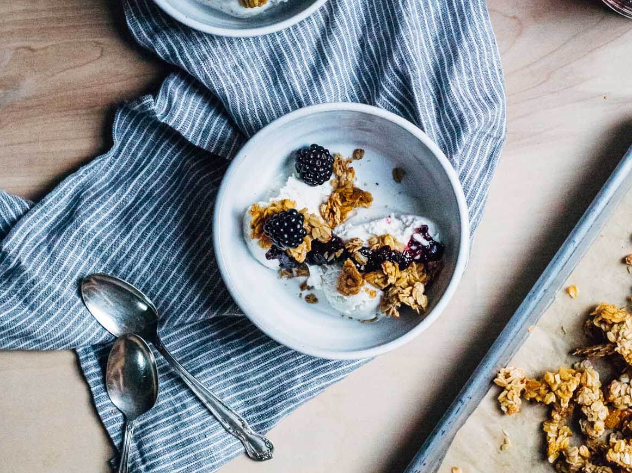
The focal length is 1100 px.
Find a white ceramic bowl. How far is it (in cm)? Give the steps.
Pixel: (375, 166)
Edge pixels: (269, 334), (403, 121)
Size in the image = sqrt((403 - 269)**2 + (334 - 121)**2) = 252 px
Actual size ~ 14.4 cm
Depth = focal length * actual size / size in the image = 1100 * 14.4 / 252 = 62.9 cm
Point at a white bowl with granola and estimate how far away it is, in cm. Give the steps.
Pixel: (342, 230)
Edge pixels: (265, 127), (414, 334)
Size in the image = sqrt((414 - 265)**2 + (334 - 127)**2) = 255 px
Actual size ~ 14.5 cm
Depth = focal length * actual size / size in the image = 1100 * 14.5 / 255 = 62.5 cm
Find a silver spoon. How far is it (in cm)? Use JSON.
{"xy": [132, 403], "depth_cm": 65.4}
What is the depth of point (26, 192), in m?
0.67
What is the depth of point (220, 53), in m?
0.65
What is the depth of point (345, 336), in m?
0.63
